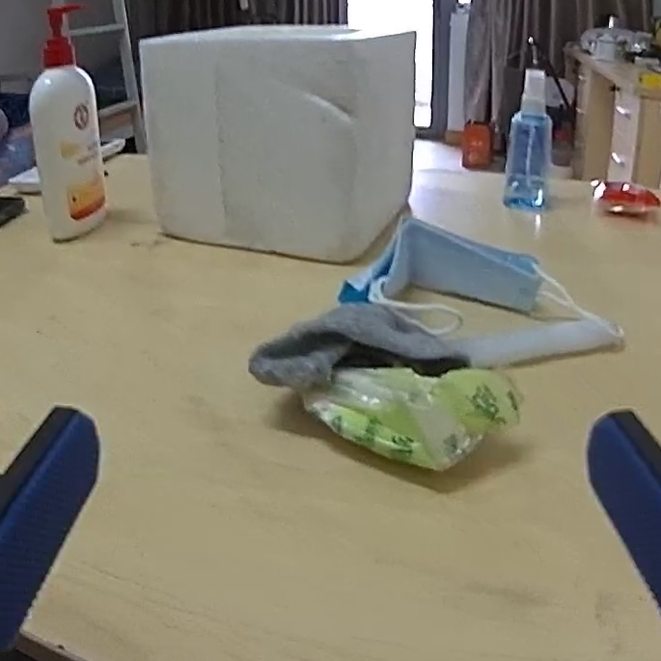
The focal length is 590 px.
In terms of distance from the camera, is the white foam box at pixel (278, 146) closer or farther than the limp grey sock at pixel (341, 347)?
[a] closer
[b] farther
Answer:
[b]
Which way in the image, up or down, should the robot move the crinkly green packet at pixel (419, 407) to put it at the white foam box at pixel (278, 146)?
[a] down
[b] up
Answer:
[b]
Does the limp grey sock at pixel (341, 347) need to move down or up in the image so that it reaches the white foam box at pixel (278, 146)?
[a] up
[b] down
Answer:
[a]
